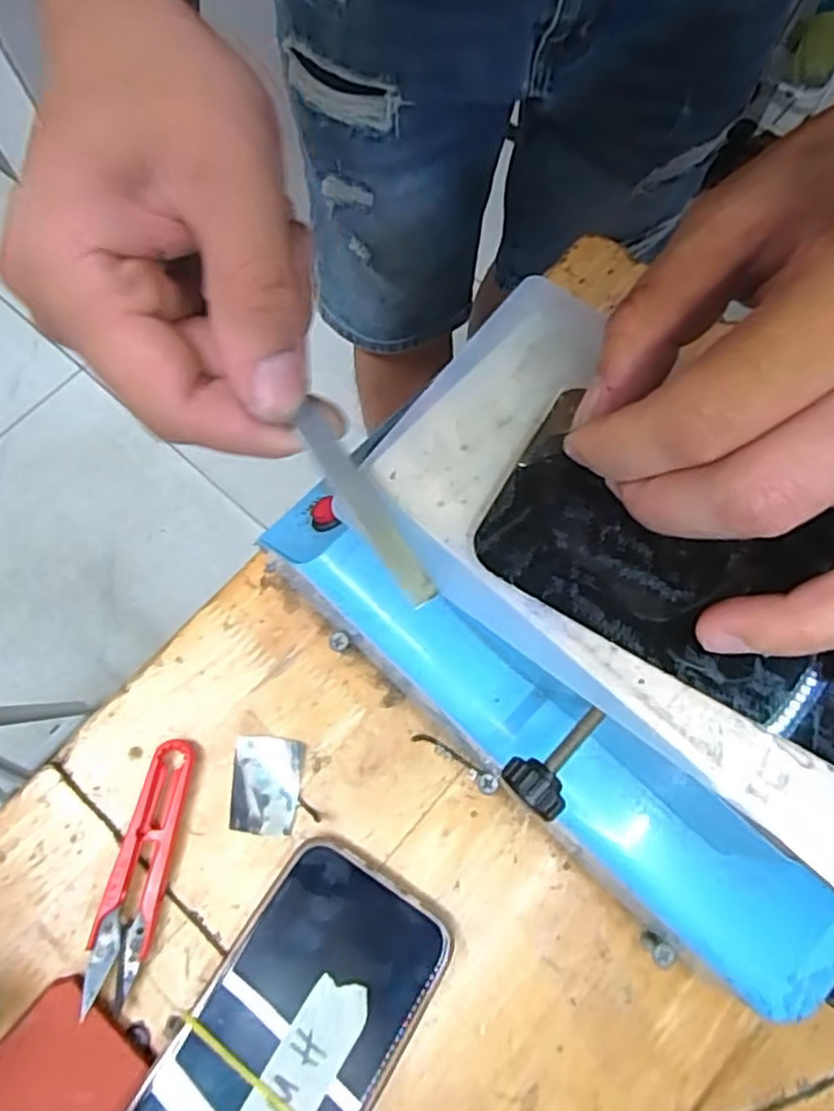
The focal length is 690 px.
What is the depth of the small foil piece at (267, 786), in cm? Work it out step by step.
Endpoints: (267, 736), (267, 836)
Real size ≈ 4.4 cm
Apparent size = 836 - 736 = 100 px
Distance from the camera = focal length · real size / apparent size = 690 · 4.4 / 100 = 30.4 cm
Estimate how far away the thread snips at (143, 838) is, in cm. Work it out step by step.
Endpoints: (167, 740), (84, 1019)
Real size ≈ 11.9 cm
Apparent size = √((167 - 84)² + (1019 - 740)²) = 291 px
Distance from the camera = focal length · real size / apparent size = 690 · 11.9 / 291 = 28.2 cm
